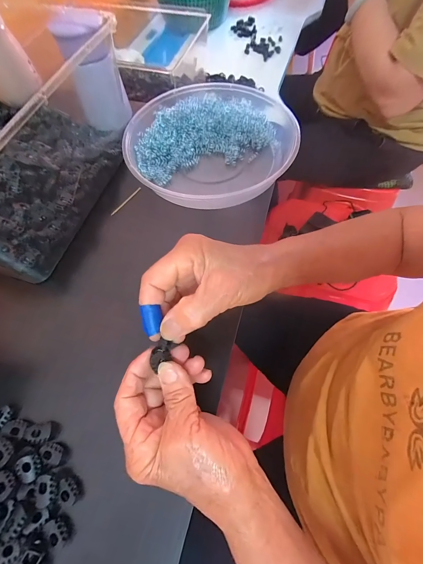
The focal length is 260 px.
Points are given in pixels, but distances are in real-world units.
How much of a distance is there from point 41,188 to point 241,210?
25.7 cm

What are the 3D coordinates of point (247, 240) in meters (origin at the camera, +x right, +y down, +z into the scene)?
(0.055, -0.064, 0.406)

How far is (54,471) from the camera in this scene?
0.23m

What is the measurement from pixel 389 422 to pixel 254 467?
0.398 ft

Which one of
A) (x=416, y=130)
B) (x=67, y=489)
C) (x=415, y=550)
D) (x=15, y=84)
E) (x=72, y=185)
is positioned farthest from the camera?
(x=416, y=130)

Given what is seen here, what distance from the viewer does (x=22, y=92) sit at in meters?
0.44

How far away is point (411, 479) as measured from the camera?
18.3 centimetres

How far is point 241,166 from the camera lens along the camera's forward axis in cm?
37.9

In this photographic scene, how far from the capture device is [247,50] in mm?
703

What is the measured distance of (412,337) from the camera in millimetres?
227

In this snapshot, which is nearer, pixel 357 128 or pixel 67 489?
pixel 67 489

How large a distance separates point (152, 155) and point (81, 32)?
153mm

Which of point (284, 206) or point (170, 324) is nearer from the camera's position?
point (170, 324)

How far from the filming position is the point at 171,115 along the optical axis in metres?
0.39

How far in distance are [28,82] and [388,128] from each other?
2.316 feet

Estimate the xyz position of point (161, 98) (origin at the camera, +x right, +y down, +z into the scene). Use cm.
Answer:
(-7.6, -27.9, 39.9)

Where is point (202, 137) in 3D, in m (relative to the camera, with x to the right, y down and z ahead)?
(-0.013, -0.214, 0.389)

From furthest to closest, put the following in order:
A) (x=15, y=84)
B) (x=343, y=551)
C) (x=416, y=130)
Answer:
(x=416, y=130), (x=15, y=84), (x=343, y=551)

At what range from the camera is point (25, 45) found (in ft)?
2.19

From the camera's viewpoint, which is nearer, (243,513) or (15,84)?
(243,513)

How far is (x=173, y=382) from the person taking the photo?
0.658 feet

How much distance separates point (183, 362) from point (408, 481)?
17.9cm

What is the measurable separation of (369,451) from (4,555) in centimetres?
30.3
